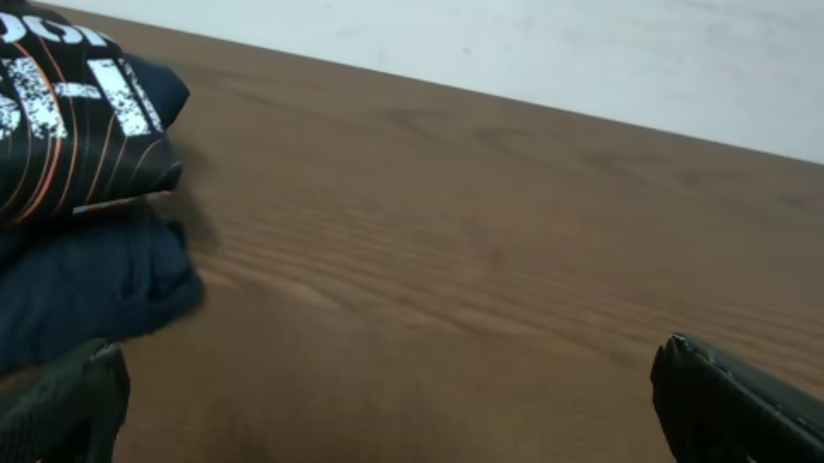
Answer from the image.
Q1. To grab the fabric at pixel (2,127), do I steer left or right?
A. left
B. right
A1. A. left

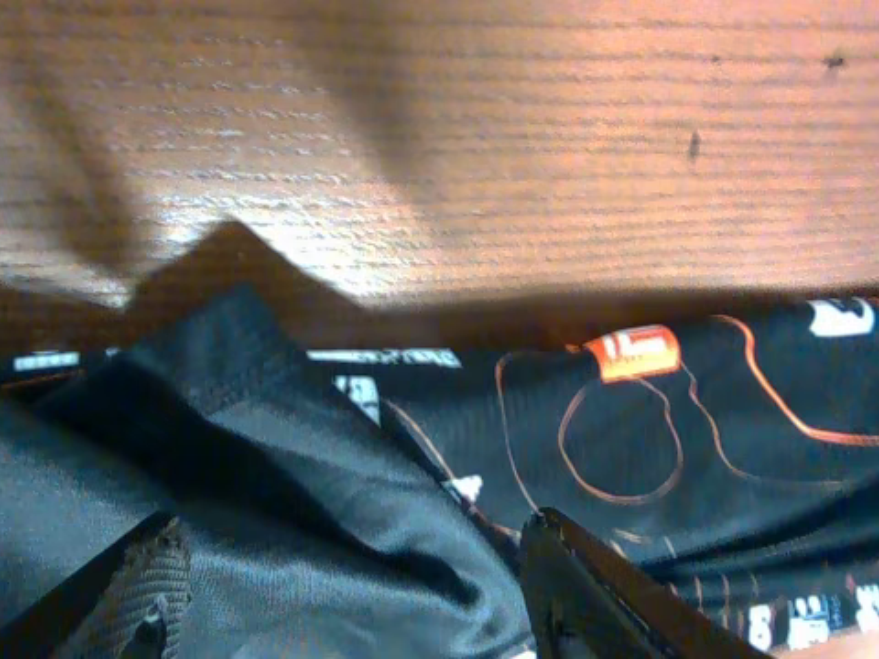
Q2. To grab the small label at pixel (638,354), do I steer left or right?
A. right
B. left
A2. A. right

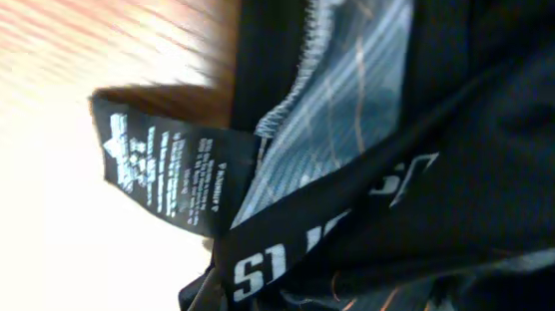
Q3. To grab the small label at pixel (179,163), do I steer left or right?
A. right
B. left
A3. B. left

